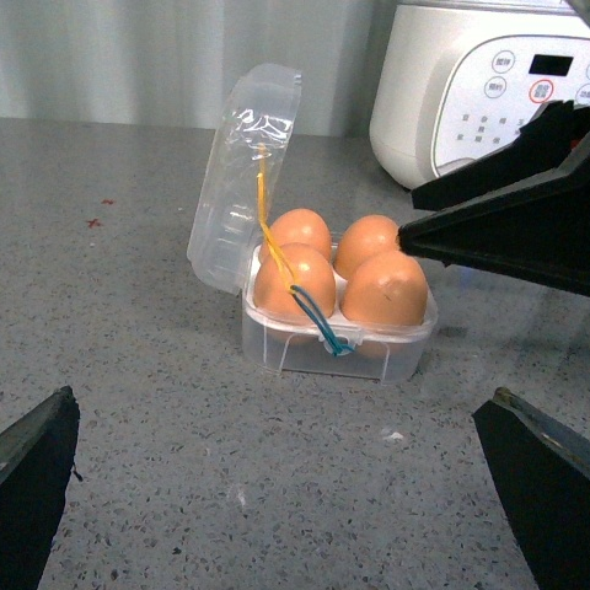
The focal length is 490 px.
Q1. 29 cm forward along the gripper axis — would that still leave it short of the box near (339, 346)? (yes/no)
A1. no

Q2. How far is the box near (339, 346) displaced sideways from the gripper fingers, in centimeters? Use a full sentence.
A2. Taken left-right from the claw, the box near (339, 346) is located 4.2 cm to the right.

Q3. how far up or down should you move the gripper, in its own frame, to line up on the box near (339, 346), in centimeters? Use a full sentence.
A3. The up/down offset of the box near (339, 346) from the tool axis, in the gripper's frame, is 6.6 cm down.

